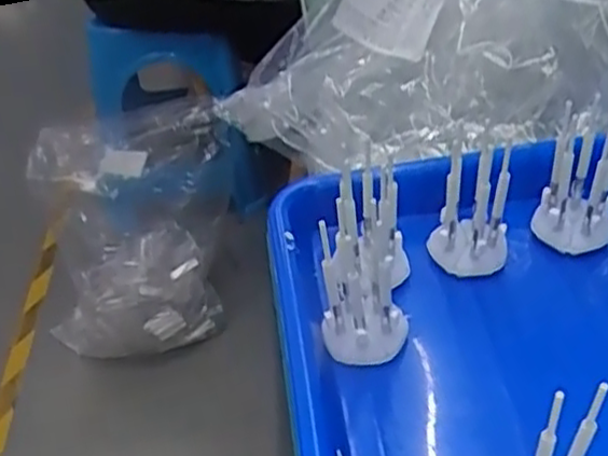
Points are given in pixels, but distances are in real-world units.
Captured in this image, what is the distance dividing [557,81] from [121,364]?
1114 millimetres

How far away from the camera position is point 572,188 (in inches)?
15.23

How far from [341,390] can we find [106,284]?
1.050 meters

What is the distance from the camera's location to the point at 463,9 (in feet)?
1.435

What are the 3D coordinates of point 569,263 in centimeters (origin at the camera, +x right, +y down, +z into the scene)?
(13.5, 1.8, 39.1)

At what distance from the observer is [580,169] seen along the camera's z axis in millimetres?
388

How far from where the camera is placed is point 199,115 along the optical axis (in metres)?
1.239

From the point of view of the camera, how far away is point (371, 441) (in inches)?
12.57

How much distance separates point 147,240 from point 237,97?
0.940m

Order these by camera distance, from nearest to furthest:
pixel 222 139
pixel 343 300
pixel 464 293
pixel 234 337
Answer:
pixel 343 300, pixel 464 293, pixel 222 139, pixel 234 337

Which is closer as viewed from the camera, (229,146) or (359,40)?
(359,40)

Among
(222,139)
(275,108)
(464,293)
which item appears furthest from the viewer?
(222,139)

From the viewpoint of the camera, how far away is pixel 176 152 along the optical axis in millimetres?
1260

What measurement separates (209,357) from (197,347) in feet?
0.096

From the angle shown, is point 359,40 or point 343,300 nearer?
point 343,300

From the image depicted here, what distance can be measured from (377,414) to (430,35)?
0.218 metres

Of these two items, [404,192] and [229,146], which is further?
[229,146]

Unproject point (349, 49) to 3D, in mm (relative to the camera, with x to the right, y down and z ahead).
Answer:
(28, -110, 470)

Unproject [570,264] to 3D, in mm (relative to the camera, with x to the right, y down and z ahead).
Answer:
(136, 19, 390)

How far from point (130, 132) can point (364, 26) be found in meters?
0.911

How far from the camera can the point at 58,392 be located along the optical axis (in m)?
1.392

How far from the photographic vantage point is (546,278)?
0.383m

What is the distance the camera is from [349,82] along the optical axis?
45.2cm
